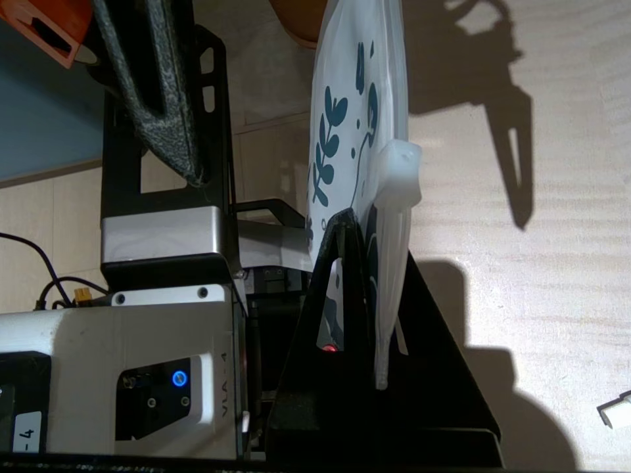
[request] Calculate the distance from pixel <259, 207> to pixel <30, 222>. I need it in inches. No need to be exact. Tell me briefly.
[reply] It comes to 34 in.
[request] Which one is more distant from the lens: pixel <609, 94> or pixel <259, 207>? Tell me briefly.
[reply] Farther: pixel <259, 207>
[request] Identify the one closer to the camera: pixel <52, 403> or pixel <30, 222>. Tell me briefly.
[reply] Pixel <52, 403> is closer to the camera.
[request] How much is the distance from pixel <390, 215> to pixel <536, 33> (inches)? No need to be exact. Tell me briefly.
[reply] The distance is about 9 in.
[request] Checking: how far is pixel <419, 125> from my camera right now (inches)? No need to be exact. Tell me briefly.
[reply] Estimated at 10 in.
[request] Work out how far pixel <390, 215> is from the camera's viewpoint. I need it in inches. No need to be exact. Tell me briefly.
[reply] 3 in or so.
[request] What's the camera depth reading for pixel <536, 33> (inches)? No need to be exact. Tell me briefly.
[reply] About 10 in.
